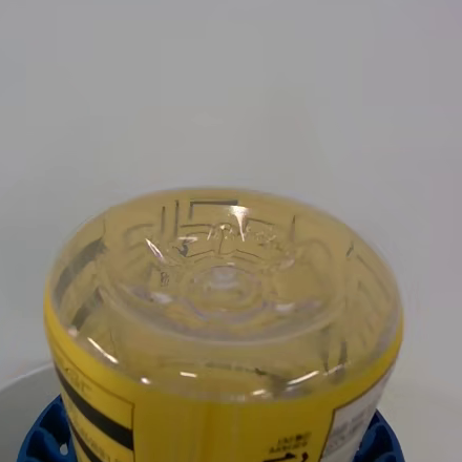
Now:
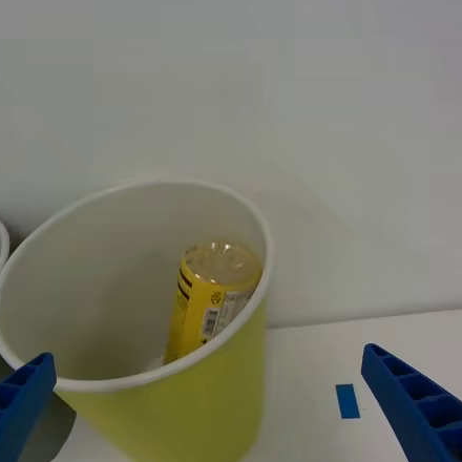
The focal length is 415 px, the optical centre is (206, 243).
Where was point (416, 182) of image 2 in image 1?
out of view
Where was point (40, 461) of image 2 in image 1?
out of view
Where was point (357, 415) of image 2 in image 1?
out of view
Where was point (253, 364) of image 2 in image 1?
out of view
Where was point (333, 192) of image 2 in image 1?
[443, 393]
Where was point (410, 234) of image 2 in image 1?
out of view
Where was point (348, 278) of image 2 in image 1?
[444, 459]
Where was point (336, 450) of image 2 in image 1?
out of view
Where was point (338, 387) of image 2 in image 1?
out of view
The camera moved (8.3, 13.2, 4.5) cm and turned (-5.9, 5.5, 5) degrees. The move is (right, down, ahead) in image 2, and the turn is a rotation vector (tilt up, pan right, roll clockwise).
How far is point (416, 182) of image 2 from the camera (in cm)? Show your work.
Same point in image 1: out of view, so can't triangulate
Depth ≈ 37.4 cm
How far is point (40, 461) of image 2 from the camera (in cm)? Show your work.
Same point in image 1: out of view, so can't triangulate
Depth ≈ 41.1 cm
